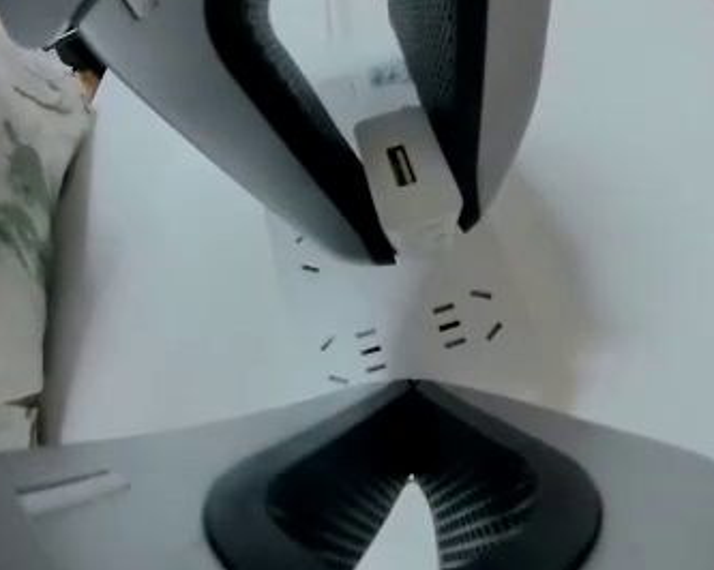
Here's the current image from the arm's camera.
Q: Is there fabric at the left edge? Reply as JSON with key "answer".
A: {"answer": "yes"}
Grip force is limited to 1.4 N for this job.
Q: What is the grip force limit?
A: 1.4 N
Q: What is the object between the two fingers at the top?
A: It is a small charger with a USB port.
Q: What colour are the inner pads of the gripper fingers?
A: The inner pads are black.
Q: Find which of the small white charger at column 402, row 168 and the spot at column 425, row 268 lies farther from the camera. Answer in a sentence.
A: Ranking the small white charger at column 402, row 168 and the spot at column 425, row 268 by depth, the farther comes out as the spot at column 425, row 268.
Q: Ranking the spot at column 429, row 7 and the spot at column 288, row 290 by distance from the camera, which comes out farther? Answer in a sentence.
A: Between the spot at column 288, row 290 and the spot at column 429, row 7, the one that lies farther from the camera is the spot at column 288, row 290.
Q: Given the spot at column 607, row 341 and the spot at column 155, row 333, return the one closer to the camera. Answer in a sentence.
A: Of the spot at column 607, row 341 and the spot at column 155, row 333, the lower depth value goes to the spot at column 607, row 341.
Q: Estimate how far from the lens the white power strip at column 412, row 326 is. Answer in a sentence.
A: The z-distance from the camera to the white power strip at column 412, row 326 is 12 centimeters.
